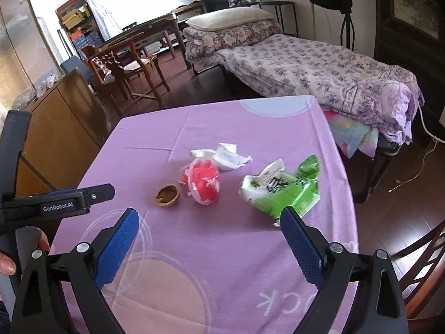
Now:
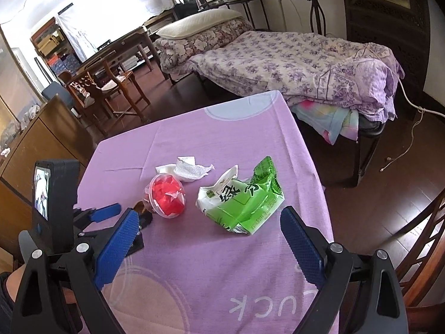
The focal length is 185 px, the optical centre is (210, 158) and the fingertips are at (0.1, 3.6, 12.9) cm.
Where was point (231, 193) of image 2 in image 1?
[279, 185]
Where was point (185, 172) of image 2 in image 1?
[225, 159]
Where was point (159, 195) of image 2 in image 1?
[197, 179]
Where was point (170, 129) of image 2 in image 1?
[203, 115]
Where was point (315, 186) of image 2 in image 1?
[345, 191]
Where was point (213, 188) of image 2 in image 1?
[258, 179]
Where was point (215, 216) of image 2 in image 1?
[264, 206]
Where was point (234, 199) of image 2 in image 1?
[286, 191]
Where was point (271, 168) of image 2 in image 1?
[317, 166]
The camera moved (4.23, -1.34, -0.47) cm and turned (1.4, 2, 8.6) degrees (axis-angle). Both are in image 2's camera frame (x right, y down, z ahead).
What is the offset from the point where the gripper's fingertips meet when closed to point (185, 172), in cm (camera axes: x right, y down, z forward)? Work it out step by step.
In image 1: (225, 159)
Lens distortion: small
Without the rotation = (225, 159) rotated by (-1.4, -2, -8.6) degrees = (219, 162)
Disparity in x = 219 - 185 = 34 px
Pixels from centre = 219 - 210 = 9 px
Depth = (focal length · move right - pixels from centre · move ahead) / disparity = (185 · 4.23 - 9 · (-0.47)) / 34 = (782.55 - (-4.23)) / 34 = 786.78 / 34 = 23.1 cm
Right of the camera = (x - centre x) · depth / focal length = (185 - 210) · 23.1 / 185 = -3.1 cm
Down from the camera = (y - centre y) · depth / focal length = (172 - 158) · 23.1 / 185 = 1.7 cm
Offset = (right, down, depth) - fingertips = (-3.1, 1.7, 23.1) - (0.1, 3.6, 12.9) = (-3.2, -1.9, 10.2) cm
Between the fingers? no
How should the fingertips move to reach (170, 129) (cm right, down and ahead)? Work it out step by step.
In image 1: (203, 115)
Lens distortion: small
Without the rotation = (203, 115) rotated by (-1.4, -2, -8.6) degrees = (191, 122)
Disparity in x = 191 - 170 = 21 px
Pixels from centre = 191 - 210 = -19 px
Depth = (focal length · move right - pixels from centre · move ahead) / disparity = (185 · 4.23 - (-19) · (-0.47)) / 21 = (782.55 - 8.93) / 21 = 773.62 / 21 = 36.8 cm
Right of the camera ≈ -8.1 cm
Down from the camera ≈ -6.1 cm
Offset = (right, down, depth) - fingertips = (-8.1, -6.1, 36.8) - (0.1, 3.6, 12.9) = (-8.2, -9.7, 23.9) cm
Between the fingers? no
